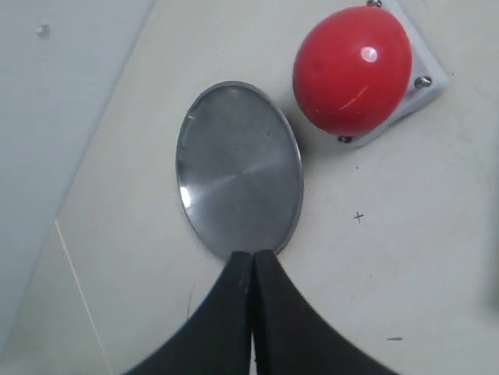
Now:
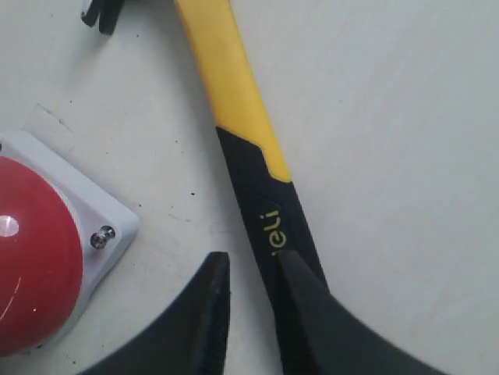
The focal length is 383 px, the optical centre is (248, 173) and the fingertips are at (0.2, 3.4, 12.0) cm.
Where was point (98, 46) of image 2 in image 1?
out of view
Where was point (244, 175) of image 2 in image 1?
out of view
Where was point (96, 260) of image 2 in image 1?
[411, 97]
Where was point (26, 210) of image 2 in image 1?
[384, 48]
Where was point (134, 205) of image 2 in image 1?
[449, 73]
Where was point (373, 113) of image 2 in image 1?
out of view
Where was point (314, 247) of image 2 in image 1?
out of view
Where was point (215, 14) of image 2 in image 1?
out of view
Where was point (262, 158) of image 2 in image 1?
out of view
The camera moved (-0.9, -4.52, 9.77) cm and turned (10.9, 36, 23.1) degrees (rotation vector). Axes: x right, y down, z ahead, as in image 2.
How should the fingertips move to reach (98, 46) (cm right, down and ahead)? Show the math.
Same point in image 1: out of view, so can't triangulate
Depth: about 20.7 cm
Right of the camera = (x - centre x) * depth / focal length = (98 - 248) * 20.7 / 383 = -8.1 cm
Down from the camera = (y - centre y) * depth / focal length = (46 - 173) * 20.7 / 383 = -6.9 cm
Offset = (right, down, depth) - fingertips = (-8.1, -6.9, 20.7) - (0.2, 3.4, 12.0) = (-8.3, -10.3, 8.7) cm
Between the fingers? no
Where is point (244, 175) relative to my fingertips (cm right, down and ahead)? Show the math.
Same point in image 1: out of view, so can't triangulate
Depth: about 17.9 cm
Right of the camera = (x - centre x) * depth / focal length = (244 - 248) * 17.9 / 383 = -0.2 cm
Down from the camera = (y - centre y) * depth / focal length = (175 - 173) * 17.9 / 383 = 0.1 cm
Offset = (right, down, depth) - fingertips = (-0.2, 0.1, 17.9) - (0.2, 3.4, 12.0) = (-0.4, -3.3, 5.9) cm
Between the fingers? no
